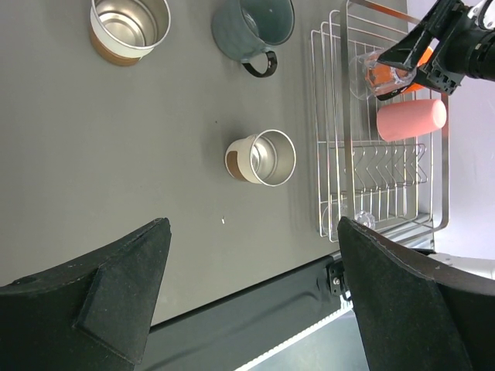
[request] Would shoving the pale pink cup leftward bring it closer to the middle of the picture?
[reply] yes
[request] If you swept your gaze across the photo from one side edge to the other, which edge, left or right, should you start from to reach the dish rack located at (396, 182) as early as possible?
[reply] right
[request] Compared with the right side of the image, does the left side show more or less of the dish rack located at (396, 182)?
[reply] less
